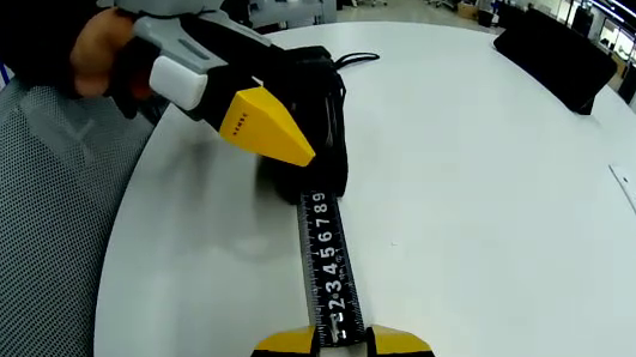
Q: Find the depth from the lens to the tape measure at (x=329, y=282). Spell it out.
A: thirteen centimetres
